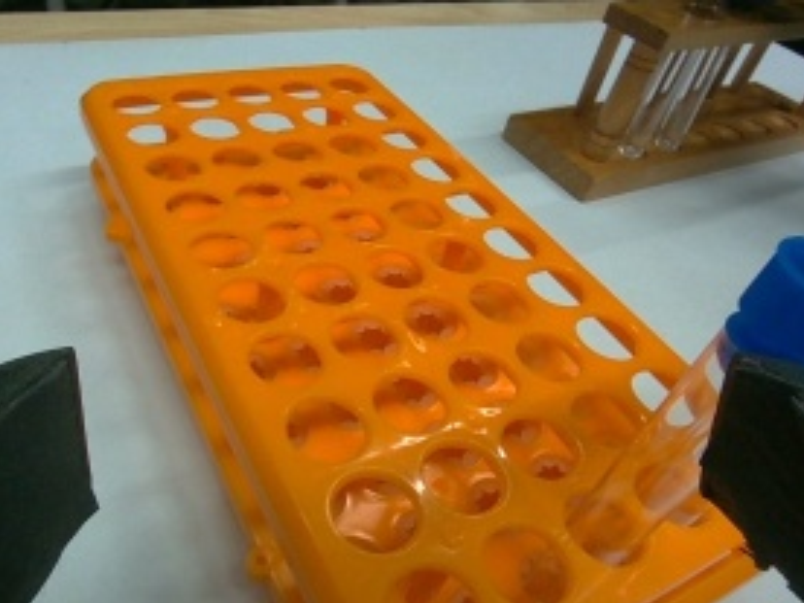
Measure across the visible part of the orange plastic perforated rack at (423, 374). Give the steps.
Physical span ≈ 12.5 cm
Edges: (211, 439), (592, 279)
Span in pixels = √((592 - 211)² + (439 - 279)²) = 413 px
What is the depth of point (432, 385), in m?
0.158
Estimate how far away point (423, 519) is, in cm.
13.2
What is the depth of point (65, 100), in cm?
32.1
